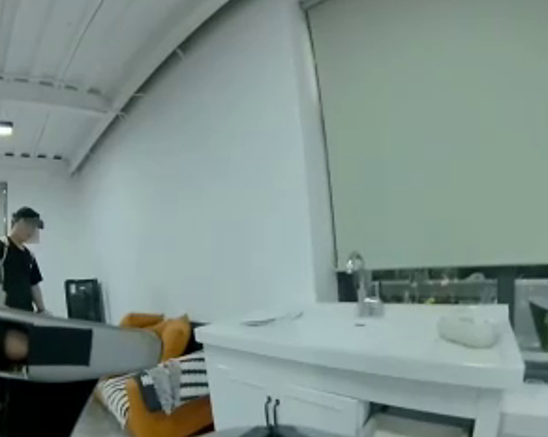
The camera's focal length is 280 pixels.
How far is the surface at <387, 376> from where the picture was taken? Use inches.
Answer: That's 22.3 in.
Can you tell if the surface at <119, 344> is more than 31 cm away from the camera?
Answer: No.
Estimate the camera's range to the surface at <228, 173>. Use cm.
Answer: Its depth is about 165.3 cm.
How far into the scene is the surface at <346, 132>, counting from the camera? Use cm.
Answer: Around 138.8 cm.
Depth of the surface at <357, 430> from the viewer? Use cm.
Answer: Its depth is about 59.8 cm.
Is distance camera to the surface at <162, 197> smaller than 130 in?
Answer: Yes.
